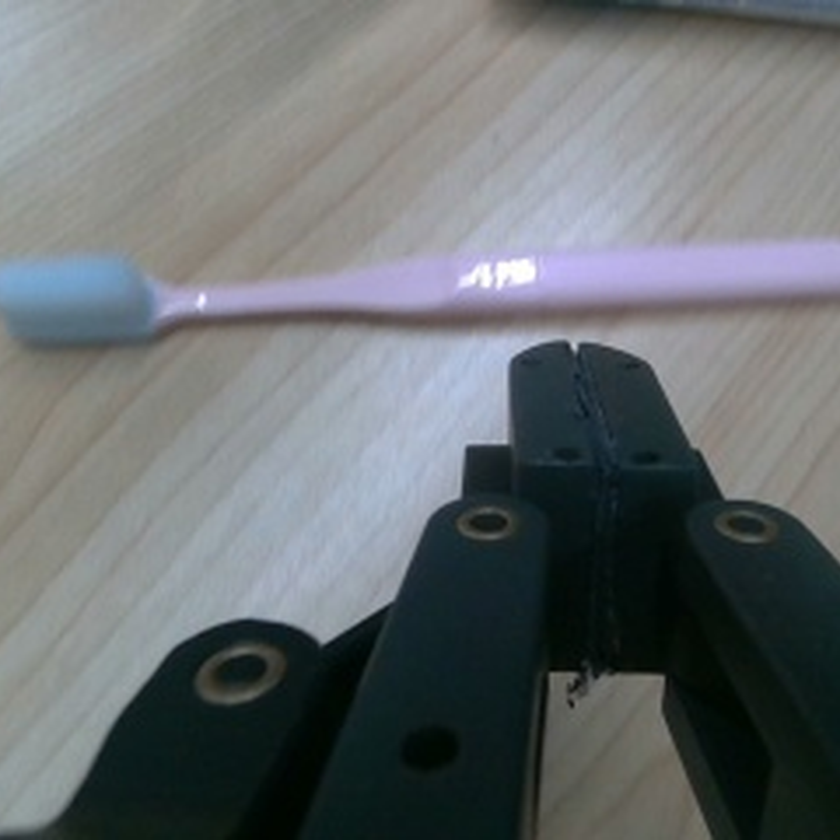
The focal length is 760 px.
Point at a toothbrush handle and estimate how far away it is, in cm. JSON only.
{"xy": [820, 267], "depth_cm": 16.2}
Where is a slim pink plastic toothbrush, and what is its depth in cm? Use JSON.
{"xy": [75, 299], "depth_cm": 13.8}
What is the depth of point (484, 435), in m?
0.147
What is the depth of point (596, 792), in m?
0.126
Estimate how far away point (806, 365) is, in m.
0.158
